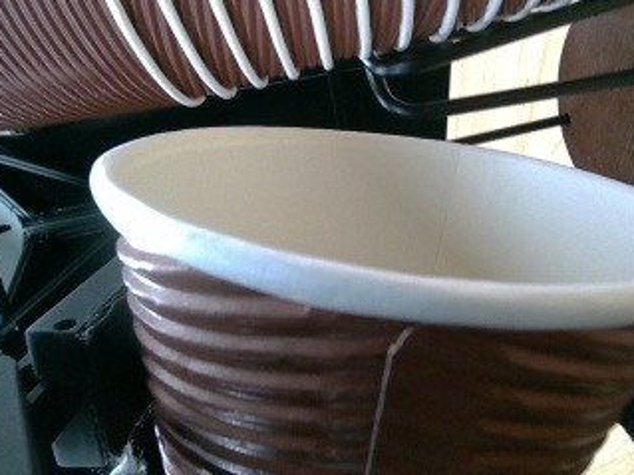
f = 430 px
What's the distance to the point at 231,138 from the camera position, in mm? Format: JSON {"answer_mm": 125}
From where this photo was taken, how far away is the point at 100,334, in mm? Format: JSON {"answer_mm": 68}
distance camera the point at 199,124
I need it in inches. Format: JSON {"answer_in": 54.2}
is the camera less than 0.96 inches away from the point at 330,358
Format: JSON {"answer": false}
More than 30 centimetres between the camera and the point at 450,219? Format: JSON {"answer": false}
